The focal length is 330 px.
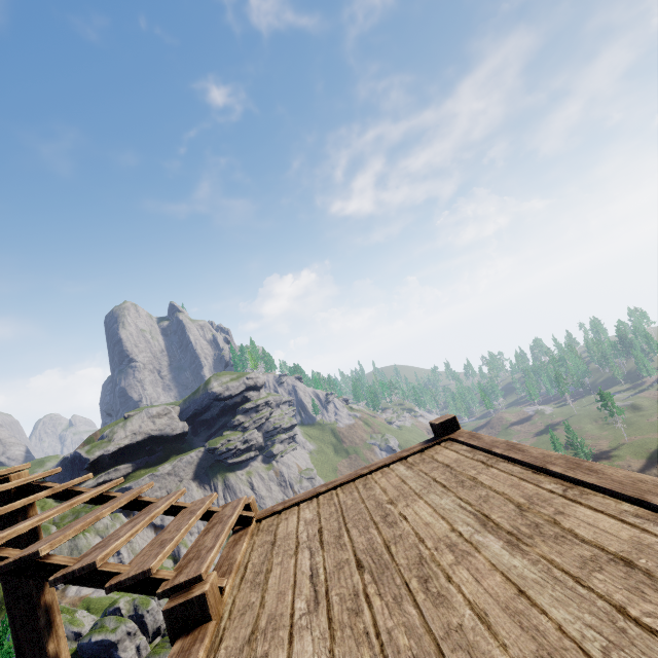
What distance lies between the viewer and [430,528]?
2.49m

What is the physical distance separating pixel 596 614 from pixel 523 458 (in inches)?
66.1

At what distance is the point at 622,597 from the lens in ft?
4.63

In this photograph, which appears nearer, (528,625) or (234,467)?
(528,625)

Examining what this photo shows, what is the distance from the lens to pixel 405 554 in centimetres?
229

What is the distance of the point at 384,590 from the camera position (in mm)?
2020

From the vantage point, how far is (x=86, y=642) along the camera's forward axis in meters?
32.3

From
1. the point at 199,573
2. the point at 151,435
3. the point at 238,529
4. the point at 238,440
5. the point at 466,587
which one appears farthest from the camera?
the point at 238,440

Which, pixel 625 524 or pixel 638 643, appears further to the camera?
pixel 625 524

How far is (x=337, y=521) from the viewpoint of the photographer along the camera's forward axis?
324cm

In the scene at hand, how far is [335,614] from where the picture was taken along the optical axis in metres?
1.98

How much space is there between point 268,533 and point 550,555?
9.20 ft

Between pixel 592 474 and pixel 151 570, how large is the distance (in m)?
3.23

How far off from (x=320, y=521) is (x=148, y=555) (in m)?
1.58

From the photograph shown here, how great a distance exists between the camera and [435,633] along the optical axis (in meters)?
1.59

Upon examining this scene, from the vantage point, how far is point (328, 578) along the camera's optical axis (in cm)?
237

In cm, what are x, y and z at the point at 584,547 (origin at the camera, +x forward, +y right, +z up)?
(176, 137, -117)

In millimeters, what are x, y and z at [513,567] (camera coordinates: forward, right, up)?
(1812, 1017, -1311)

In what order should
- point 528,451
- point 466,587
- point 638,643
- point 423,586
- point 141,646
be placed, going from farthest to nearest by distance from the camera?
1. point 141,646
2. point 528,451
3. point 423,586
4. point 466,587
5. point 638,643

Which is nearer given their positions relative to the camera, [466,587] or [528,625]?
[528,625]

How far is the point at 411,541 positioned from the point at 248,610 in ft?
4.17

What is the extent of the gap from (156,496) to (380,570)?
268 ft

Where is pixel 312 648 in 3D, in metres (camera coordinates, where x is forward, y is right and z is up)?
(1.79, -0.09, -1.74)
